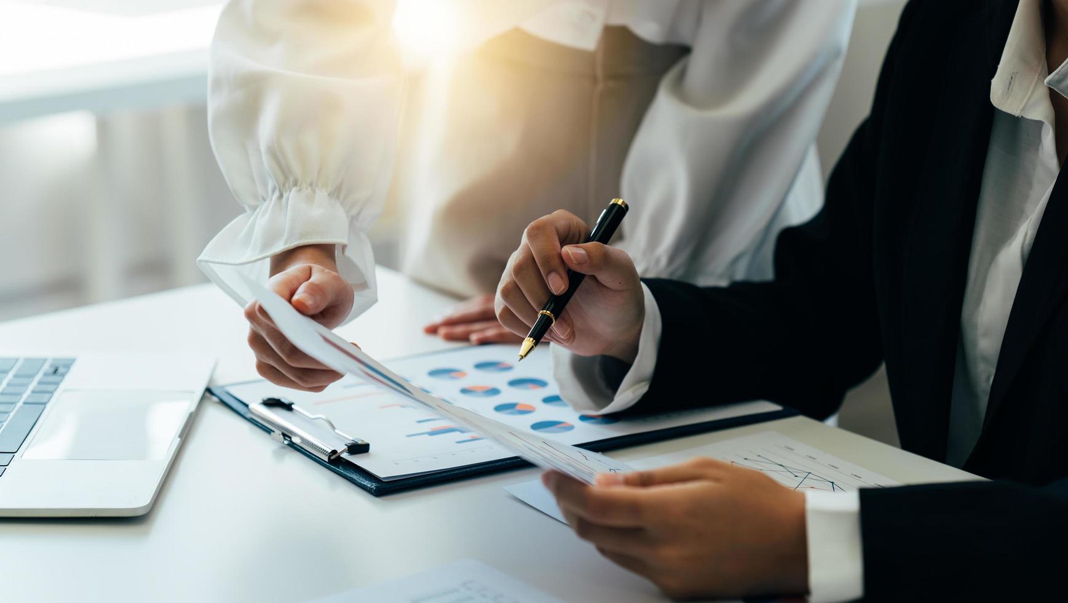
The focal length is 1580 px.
The breadth of the black pen at 572,276 is about 0.4 inches.
The estimate for the length of the black pen at 572,276 is 5.0 inches.
In the real world, the longest dimension of the navy clipboard at 490,466 is about 14.4 inches.
The scene depth at the navy clipboard at 490,466 is 39.3 inches.
Taking depth into account, the line graph paper at 795,463 and the navy clipboard at 490,466 are 7.7 inches apart.
